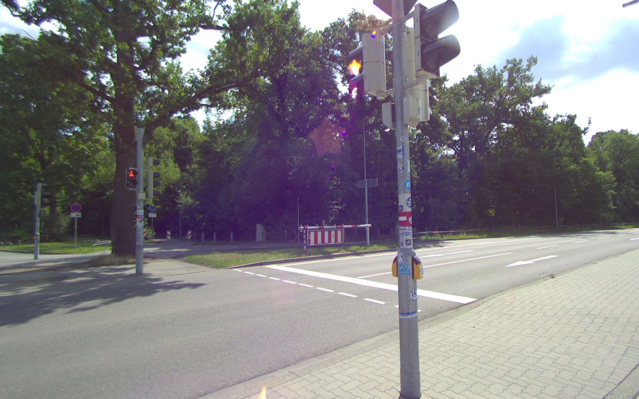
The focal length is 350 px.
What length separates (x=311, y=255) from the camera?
1363 cm

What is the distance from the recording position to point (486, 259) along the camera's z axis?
12.1 meters

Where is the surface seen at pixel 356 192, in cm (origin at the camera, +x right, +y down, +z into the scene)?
(336, -64, 3164)

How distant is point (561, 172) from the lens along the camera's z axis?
41.0 meters

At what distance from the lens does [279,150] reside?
976 inches

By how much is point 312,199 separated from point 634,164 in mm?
78997

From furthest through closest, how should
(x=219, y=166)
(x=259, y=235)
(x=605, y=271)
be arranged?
(x=219, y=166), (x=259, y=235), (x=605, y=271)

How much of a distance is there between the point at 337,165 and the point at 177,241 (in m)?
14.5

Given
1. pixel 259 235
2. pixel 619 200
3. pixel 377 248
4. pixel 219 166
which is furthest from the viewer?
pixel 619 200

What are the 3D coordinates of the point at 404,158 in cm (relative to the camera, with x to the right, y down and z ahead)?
(885, -411, 3624)

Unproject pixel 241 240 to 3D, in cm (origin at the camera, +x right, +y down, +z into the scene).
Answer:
(-587, 300, 2602)

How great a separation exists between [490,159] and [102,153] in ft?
136

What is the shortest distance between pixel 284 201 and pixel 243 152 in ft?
19.0

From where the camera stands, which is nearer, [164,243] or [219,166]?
[164,243]

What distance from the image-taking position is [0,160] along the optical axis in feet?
108

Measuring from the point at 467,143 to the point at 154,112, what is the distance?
177 feet

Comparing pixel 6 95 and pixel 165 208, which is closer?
pixel 6 95

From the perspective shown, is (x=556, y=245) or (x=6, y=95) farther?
(x=6, y=95)

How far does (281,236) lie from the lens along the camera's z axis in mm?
27457

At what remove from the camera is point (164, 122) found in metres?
14.0

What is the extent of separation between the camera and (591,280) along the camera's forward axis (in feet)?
24.1

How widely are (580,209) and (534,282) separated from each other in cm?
6951

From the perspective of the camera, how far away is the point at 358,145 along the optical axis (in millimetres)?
34120
